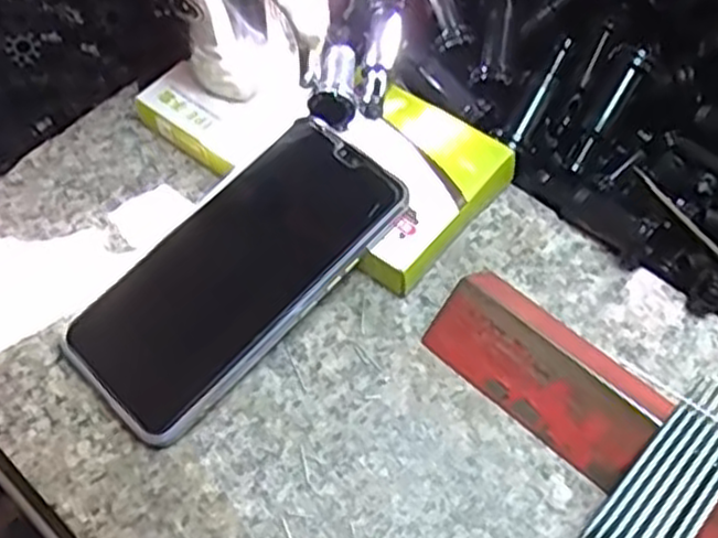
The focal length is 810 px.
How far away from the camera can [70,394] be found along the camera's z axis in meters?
0.350

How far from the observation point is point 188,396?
0.332 metres

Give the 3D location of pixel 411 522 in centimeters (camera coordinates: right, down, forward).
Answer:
(2.1, 10.0, 32.0)

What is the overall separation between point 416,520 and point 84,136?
26.9 cm

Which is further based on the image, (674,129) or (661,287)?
(674,129)

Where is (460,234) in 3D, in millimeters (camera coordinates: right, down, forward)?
(49, -17, 394)

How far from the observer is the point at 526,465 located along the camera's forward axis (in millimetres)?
332

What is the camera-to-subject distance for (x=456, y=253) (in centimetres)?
38.9

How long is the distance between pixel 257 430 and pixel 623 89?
0.239 metres

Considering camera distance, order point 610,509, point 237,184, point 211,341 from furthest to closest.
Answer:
point 237,184
point 211,341
point 610,509

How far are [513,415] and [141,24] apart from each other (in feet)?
0.967

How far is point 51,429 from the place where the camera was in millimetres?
341

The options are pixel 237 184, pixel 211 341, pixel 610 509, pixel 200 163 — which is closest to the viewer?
pixel 610 509

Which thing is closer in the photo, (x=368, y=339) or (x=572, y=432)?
(x=572, y=432)

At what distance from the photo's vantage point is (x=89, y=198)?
40.9 cm

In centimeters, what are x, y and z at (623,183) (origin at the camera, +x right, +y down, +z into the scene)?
(13.1, -4.2, 40.5)

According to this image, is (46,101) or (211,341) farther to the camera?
(46,101)

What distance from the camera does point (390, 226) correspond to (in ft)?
1.192

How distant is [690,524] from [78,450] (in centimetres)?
24.0

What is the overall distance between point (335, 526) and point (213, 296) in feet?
0.360

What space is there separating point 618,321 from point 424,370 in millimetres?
91

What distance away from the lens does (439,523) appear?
1.050ft

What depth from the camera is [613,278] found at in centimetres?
38.1
